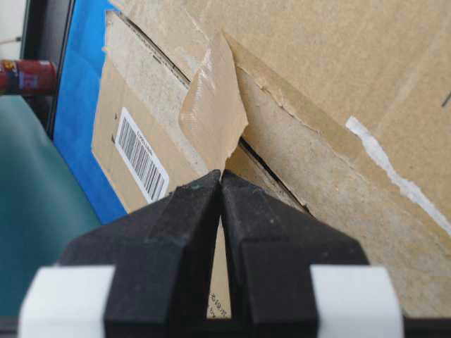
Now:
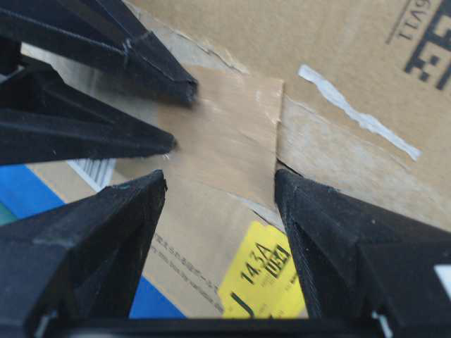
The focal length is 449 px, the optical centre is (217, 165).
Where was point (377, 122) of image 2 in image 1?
[419, 192]
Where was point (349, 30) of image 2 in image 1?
[405, 86]
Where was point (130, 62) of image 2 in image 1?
moved
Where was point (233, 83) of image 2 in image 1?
[281, 124]
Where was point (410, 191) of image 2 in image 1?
[445, 279]
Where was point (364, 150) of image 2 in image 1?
[401, 220]
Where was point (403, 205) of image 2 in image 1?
[434, 293]
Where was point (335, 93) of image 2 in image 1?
[380, 151]
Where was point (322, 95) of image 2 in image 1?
[365, 151]
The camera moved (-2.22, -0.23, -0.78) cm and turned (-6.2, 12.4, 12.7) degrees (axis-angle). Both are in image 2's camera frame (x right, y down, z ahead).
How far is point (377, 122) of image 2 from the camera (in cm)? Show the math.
Match in image 1: (419, 192)
Lens distortion: small
With the camera's turn undone = (419, 192) rotated by (6.2, -12.4, -12.7) degrees = (308, 112)
Parallax in x = 308 - 377 = -69 px
Pixels from centre = 308 - 217 = 91 px
Depth = (focal length * move right - pixels from centre * move ahead) / parallax = (449 * (-2.22) - 91 * (-0.78)) / (-69) = (-996.78 - (-70.98)) / (-69) = -925.8 / (-69) = 13.4 cm
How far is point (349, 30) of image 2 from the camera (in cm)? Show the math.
Match in image 1: (405, 86)
Lens distortion: small
With the camera's turn undone = (405, 86) rotated by (6.2, -12.4, -12.7) degrees = (277, 13)
Parallax in x = 277 - 349 = -72 px
Pixels from centre = 277 - 217 = 60 px
Depth = (focal length * move right - pixels from centre * move ahead) / parallax = (449 * (-2.22) - 60 * (-0.78)) / (-72) = (-996.78 - (-46.8)) / (-72) = -949.98 / (-72) = 13.2 cm
